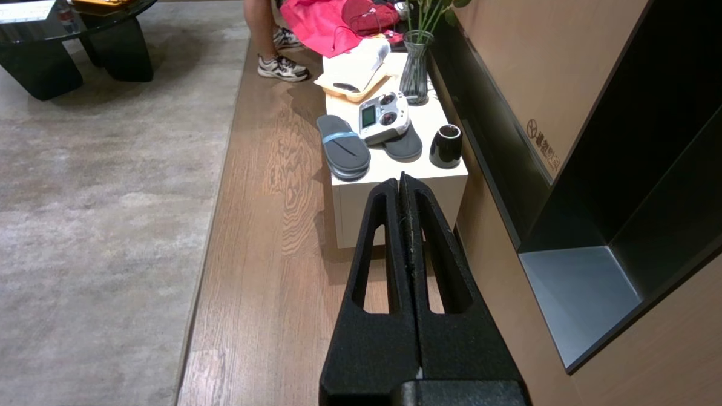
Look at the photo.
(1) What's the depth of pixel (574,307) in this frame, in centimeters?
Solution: Close to 82.3 centimeters.
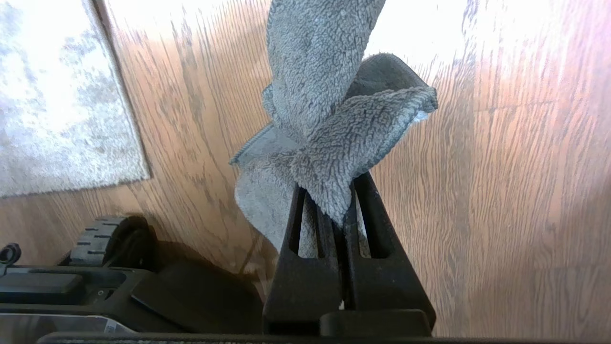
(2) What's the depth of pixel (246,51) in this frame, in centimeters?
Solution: Close to 45.0 centimeters.
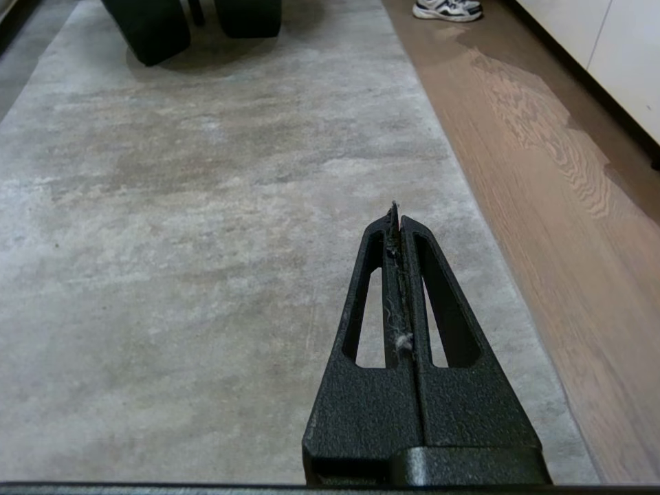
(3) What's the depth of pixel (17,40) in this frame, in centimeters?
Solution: Close to 191.8 centimeters.
